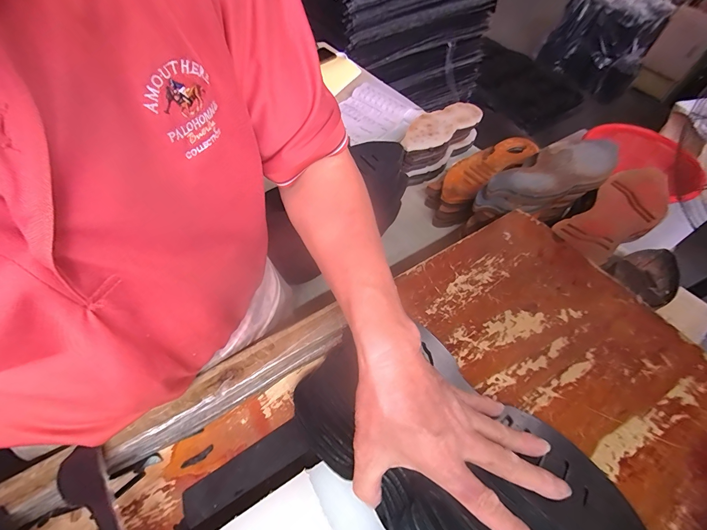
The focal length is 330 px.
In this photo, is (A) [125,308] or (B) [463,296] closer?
(A) [125,308]

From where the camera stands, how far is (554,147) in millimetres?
610

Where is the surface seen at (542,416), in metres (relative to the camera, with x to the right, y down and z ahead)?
(0.195, 0.157, 0.339)

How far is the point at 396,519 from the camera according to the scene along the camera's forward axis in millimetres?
268

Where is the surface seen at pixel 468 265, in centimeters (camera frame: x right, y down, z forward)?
(15.5, 0.1, 44.1)

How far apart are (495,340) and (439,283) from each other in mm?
94

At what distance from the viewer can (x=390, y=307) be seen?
0.270m

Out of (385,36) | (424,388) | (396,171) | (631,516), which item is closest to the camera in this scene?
(424,388)

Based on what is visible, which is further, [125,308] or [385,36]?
[385,36]

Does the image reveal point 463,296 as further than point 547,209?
No

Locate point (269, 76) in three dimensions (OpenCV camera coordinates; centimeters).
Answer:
(-6.1, -13.6, 23.6)

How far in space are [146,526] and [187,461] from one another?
54 millimetres

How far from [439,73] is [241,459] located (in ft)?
6.175

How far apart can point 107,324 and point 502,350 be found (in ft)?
1.218

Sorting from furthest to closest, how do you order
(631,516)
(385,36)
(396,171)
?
(385,36), (396,171), (631,516)

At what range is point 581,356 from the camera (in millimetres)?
372

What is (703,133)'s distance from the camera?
126.1 cm

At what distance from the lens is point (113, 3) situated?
146 mm

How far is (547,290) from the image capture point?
41.8 cm

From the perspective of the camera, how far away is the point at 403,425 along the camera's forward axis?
240 millimetres

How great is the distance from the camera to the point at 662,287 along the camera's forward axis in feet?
1.966

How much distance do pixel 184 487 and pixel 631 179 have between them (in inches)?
33.25

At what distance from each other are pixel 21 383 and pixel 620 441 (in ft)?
1.713
